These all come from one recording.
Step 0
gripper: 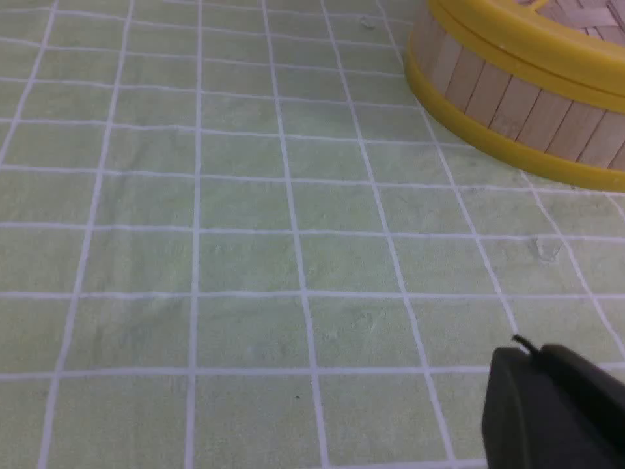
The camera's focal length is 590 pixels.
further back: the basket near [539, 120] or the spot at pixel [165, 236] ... The basket near [539, 120].
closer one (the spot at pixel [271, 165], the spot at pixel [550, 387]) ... The spot at pixel [550, 387].
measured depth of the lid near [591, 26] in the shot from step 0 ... 12.7 inches.
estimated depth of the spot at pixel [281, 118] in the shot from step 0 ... 13.9 inches.
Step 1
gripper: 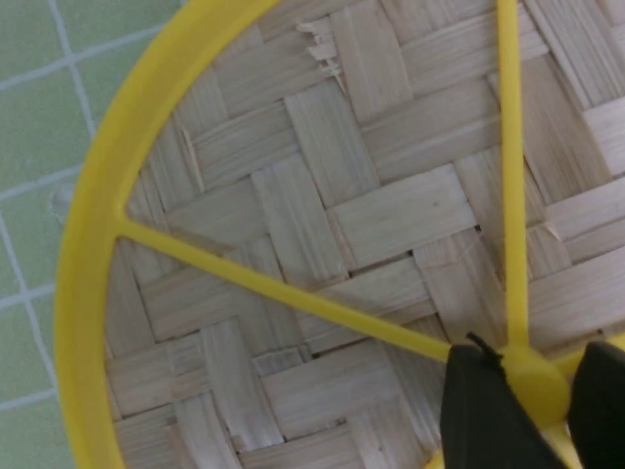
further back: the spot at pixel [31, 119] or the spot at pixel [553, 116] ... The spot at pixel [31, 119].
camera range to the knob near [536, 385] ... 4.4 inches.
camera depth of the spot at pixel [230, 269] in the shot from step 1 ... 5.4 inches.
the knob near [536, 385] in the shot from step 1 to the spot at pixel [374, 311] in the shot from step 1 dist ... 1.5 inches.
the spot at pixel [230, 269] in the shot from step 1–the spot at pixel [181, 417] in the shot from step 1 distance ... 1.5 inches.
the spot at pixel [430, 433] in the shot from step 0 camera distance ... 8.8 inches.
